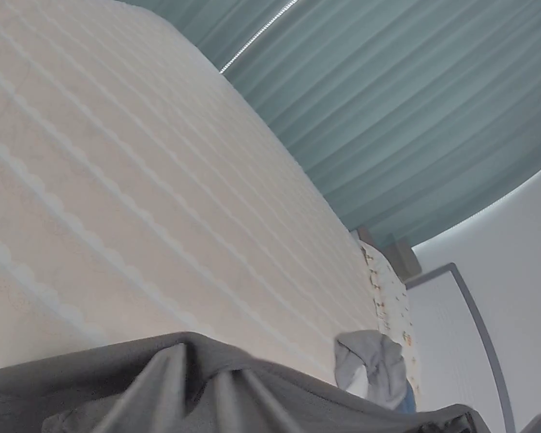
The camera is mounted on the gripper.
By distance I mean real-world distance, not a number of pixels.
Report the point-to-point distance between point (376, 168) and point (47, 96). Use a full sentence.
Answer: A string stretched from point (376, 168) to point (47, 96) would measure 162.4 cm.
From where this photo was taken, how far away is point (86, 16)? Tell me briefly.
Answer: In camera coordinates, point (86, 16) has a depth of 40.3 cm.
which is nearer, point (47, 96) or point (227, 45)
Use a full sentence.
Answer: Looking at point (47, 96) and point (227, 45), the camera sits closer to point (47, 96).
